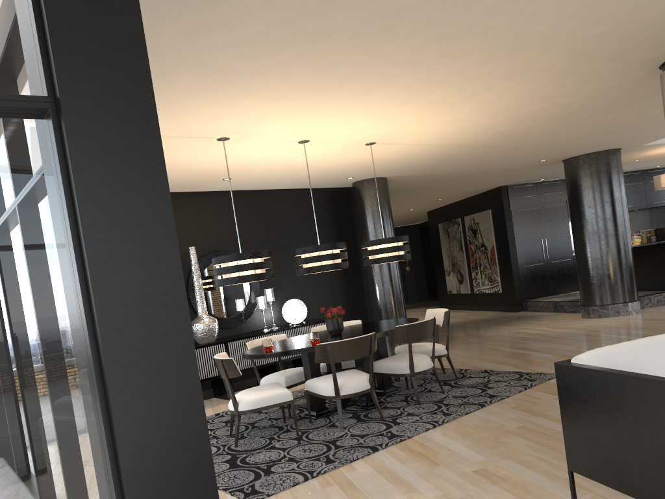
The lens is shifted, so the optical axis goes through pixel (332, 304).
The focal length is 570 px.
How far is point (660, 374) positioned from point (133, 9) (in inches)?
112

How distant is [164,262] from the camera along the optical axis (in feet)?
6.31

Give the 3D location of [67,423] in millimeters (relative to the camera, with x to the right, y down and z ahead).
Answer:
(-848, 383, 1837)

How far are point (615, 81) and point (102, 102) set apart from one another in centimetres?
495

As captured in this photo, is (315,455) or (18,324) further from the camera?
(315,455)

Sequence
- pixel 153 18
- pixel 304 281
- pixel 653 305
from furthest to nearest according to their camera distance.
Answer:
pixel 653 305 > pixel 304 281 > pixel 153 18

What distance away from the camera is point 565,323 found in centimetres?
965

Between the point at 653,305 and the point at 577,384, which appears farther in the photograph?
the point at 653,305

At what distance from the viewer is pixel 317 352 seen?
4.96m

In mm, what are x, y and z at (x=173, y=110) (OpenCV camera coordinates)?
(-1166, -1426, 4209)

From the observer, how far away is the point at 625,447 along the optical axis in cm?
259

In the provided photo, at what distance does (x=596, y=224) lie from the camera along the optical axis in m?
9.50

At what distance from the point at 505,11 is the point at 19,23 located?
2643 millimetres

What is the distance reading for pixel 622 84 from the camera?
5359 millimetres

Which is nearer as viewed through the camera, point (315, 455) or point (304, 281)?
point (315, 455)

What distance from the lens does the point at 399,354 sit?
601 cm

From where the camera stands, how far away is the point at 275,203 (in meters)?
8.35

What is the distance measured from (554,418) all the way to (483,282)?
30.4 ft

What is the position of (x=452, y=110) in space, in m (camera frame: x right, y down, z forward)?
(1.13, -1.82, 5.39)

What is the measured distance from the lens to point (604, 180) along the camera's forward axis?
939cm

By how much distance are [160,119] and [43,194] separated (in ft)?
9.15

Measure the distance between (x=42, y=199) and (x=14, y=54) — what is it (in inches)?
18.0

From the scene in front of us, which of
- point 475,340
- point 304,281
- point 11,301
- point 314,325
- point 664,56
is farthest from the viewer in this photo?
point 475,340
